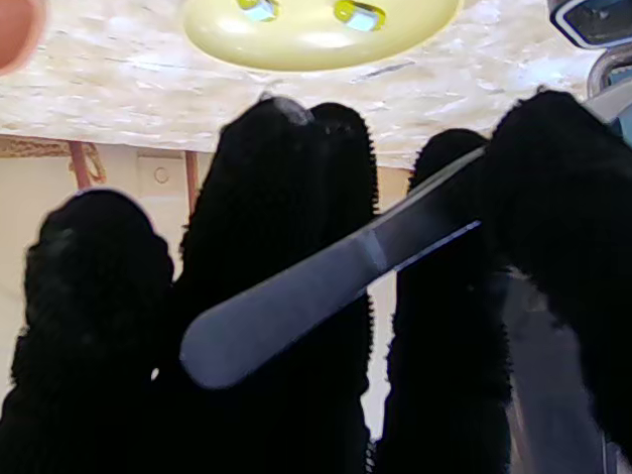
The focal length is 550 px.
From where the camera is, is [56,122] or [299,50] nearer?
[299,50]

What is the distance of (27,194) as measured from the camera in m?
0.423

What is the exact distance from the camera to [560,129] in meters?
0.074

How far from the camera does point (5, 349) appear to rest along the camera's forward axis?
39.7cm

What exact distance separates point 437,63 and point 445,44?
0.030 metres

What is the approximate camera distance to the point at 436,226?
9.1 cm

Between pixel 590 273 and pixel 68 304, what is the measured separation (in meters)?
0.064

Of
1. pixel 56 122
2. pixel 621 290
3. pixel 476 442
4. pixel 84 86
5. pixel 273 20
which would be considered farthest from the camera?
pixel 56 122

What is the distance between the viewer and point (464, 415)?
4.23 inches

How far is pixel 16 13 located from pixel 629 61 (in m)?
0.236

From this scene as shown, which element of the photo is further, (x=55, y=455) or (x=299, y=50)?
(x=299, y=50)

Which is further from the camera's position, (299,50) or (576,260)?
(299,50)

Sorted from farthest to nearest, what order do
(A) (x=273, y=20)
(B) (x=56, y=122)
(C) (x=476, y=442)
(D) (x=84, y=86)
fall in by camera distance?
(B) (x=56, y=122) → (D) (x=84, y=86) → (A) (x=273, y=20) → (C) (x=476, y=442)

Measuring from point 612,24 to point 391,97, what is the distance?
0.553ft

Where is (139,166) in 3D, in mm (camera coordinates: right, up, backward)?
(-157, 63, -479)

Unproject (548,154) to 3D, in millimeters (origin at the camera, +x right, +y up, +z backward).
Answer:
(31, 11, -73)

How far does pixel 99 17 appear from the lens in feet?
0.721

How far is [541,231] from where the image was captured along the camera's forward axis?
0.072 m

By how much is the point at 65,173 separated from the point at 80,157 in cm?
1.9

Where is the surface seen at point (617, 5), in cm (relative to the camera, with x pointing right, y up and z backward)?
(11.6, 8.9, -20.7)

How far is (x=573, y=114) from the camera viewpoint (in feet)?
0.250

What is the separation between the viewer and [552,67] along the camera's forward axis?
0.325m

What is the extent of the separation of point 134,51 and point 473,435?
0.231 metres
